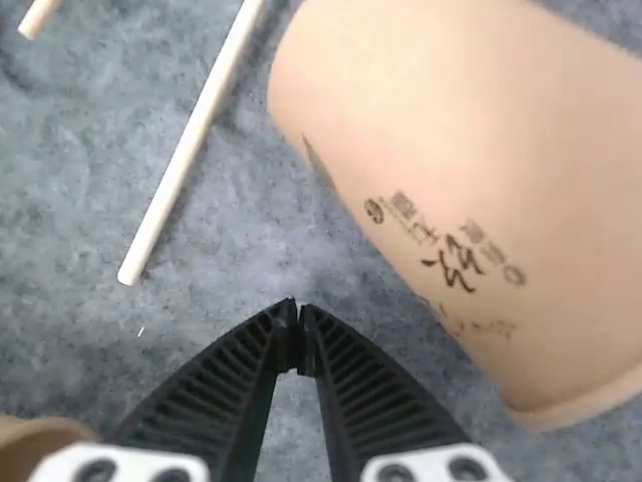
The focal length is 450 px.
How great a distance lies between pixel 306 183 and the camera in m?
0.14

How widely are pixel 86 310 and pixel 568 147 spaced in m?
0.13

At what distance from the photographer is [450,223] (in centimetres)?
8.0

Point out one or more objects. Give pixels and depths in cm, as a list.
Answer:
- printed cup (482, 200): 7.6 cm
- chopstick (191, 141): 13.6 cm

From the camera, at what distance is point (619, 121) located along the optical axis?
7.0cm

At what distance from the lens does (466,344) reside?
0.09 m

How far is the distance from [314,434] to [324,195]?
70mm

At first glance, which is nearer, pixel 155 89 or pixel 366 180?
pixel 366 180

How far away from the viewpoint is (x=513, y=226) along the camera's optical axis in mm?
75

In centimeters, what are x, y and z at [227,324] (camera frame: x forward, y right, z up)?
(13.5, -3.1, -2.5)

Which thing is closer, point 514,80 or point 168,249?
point 514,80

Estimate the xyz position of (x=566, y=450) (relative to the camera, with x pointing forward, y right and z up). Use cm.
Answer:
(12.6, 6.5, -5.8)

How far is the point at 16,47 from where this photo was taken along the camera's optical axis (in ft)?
0.48

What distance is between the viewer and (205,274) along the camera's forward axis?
0.448 feet

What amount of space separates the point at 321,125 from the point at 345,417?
0.06 m

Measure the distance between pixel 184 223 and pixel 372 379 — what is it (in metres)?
0.08

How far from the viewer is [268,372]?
0.11 m

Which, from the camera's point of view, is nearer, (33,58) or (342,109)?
(342,109)
